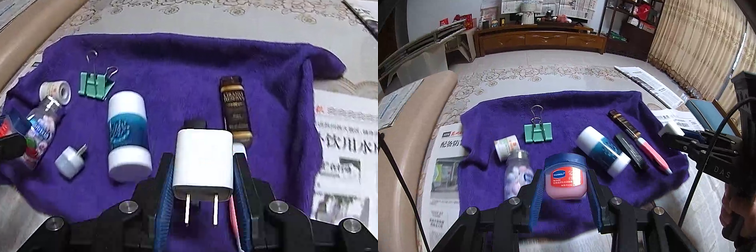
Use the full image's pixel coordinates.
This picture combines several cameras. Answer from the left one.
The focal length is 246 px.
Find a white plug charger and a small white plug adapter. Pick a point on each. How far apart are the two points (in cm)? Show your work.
White plug charger: at (202, 165), depth ≈ 10.4 cm
Small white plug adapter: at (69, 160), depth ≈ 19.2 cm
Offset in the image plane ≈ 12.2 cm
Depth offset = 19.2 − 10.4 = 8.8 cm
Total distance = √(offset in the image plane² + depth offset²) = √(12.2² + 8.8²) = 15.0 cm
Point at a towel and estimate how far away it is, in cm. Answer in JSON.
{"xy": [182, 64], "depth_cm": 28.3}
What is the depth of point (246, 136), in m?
0.203
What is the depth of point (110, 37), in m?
0.296
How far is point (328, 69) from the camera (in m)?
0.242
